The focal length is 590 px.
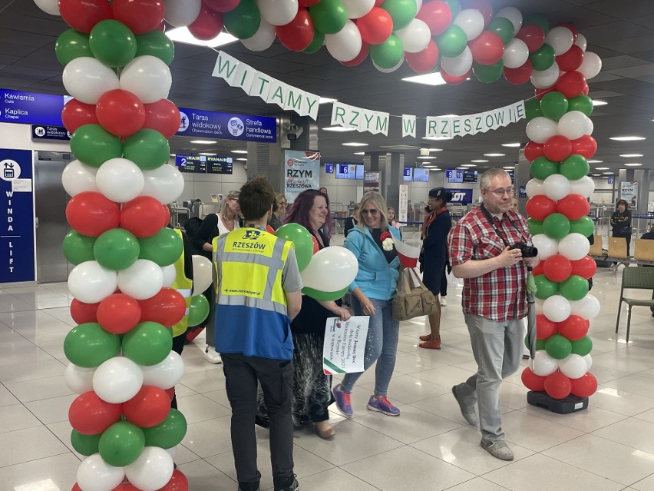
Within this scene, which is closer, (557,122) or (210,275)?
(210,275)

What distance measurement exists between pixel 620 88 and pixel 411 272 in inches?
220

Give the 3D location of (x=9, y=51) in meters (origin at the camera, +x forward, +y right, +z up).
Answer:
(6.05, -3.28, 2.00)

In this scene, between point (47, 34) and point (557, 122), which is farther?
point (47, 34)

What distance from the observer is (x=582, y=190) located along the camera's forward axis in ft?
13.6

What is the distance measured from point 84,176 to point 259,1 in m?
1.26

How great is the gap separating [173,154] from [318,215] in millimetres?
19533

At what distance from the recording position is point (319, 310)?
11.4ft

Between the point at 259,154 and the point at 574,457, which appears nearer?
the point at 574,457

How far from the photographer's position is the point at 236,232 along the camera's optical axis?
274cm

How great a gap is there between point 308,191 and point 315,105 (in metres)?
0.54

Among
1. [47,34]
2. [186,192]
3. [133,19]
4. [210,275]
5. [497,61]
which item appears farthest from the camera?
[186,192]

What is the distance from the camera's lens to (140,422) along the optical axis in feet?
8.23

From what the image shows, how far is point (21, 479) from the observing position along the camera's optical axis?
9.96ft

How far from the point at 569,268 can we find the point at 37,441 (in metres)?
3.65

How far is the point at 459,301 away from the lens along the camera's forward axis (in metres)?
8.70

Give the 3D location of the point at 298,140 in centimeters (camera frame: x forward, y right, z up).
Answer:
(991, -47, 178)

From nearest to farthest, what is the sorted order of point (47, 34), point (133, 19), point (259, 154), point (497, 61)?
point (133, 19) < point (497, 61) < point (47, 34) < point (259, 154)

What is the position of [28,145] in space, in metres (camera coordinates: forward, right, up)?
(9.22, -4.71, 1.57)

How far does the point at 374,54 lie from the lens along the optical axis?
358 cm

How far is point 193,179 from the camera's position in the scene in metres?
23.9

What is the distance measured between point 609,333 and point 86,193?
615cm

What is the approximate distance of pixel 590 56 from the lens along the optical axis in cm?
429
